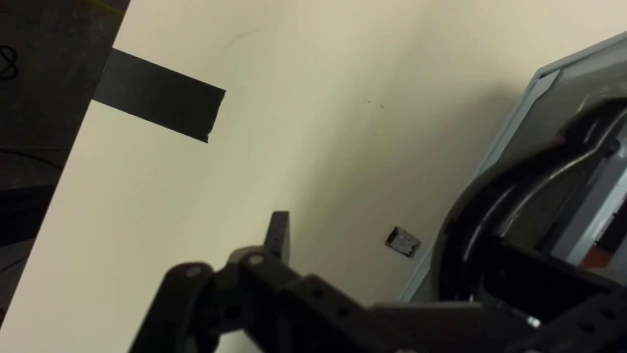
distance camera point column 62, row 54
Answer in millimeters. Answer in JSON. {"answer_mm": 1078}
distance camera point column 359, row 71
Answer in millimeters. Answer in JSON. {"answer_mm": 315}
distance camera point column 68, row 145
Answer in millimeters. Answer in JSON. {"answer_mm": 1102}
